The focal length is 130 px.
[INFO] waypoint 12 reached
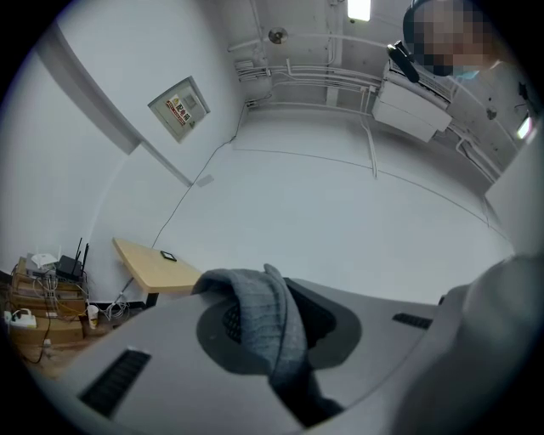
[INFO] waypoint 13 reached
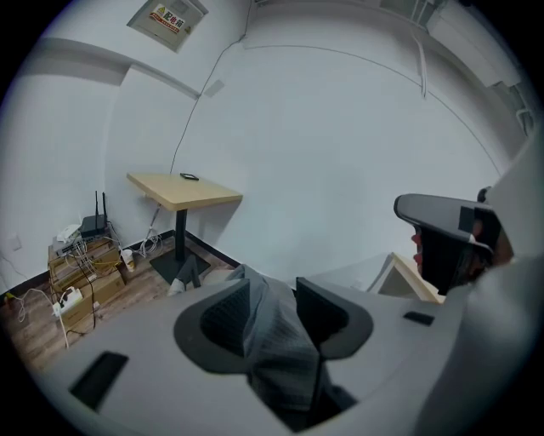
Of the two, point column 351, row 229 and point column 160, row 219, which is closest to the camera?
point column 351, row 229

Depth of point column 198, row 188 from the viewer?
~66.6 cm

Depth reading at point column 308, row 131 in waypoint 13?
~70.8 cm

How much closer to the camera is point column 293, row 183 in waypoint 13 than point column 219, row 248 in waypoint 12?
14.5 cm

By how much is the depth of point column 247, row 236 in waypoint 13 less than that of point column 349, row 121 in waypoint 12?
23.0 cm

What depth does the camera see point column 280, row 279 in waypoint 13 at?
~102.0 cm

